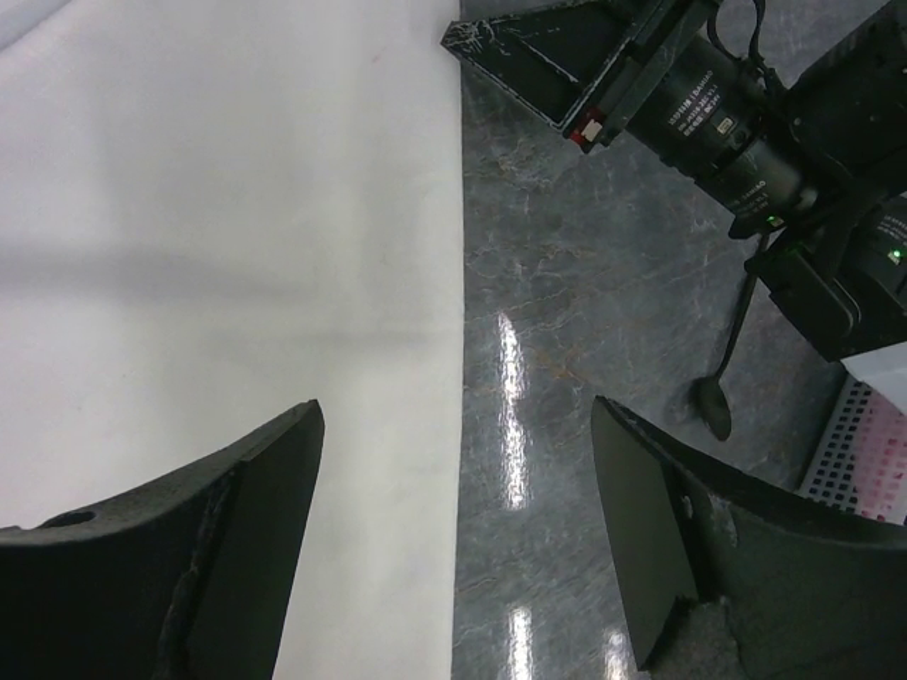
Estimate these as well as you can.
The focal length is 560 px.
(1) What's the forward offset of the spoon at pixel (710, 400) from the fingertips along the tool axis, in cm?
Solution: 17.9 cm.
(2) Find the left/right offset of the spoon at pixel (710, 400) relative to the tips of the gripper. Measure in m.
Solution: Right by 0.212 m.
